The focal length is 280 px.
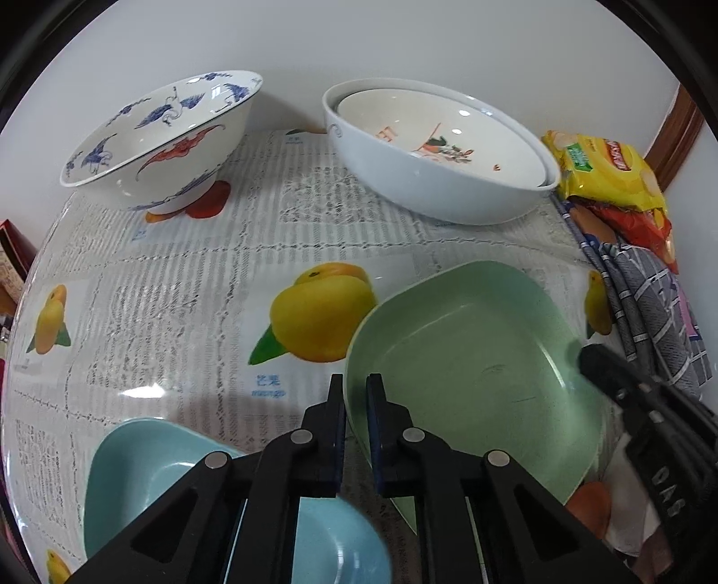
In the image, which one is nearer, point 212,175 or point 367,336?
point 367,336

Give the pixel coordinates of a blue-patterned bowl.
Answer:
(166,139)

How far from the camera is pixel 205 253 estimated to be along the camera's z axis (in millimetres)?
165

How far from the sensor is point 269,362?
0.443 feet

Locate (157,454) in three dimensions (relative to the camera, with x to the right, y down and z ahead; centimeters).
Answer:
(-9.2, 6.6, 9.2)

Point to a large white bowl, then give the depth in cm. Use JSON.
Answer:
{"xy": [431, 180], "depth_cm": 13.6}

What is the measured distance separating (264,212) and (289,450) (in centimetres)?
16.9

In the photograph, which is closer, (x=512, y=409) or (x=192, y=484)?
(x=192, y=484)

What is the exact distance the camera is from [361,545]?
8.2cm

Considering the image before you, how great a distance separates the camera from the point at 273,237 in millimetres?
176

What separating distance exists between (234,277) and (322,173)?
12.2cm

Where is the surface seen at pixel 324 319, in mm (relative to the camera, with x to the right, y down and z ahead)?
(-16, 3, 145)

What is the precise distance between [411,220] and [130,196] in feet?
0.663

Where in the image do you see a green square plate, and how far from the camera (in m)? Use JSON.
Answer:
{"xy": [471, 360], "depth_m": 0.145}

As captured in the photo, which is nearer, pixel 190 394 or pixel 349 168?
pixel 190 394

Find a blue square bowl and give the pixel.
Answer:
(135, 476)

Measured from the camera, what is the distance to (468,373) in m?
0.142

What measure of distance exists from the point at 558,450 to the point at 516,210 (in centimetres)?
16.0

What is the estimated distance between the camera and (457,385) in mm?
139

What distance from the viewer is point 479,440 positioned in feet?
0.422

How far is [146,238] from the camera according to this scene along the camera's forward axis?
0.168 m
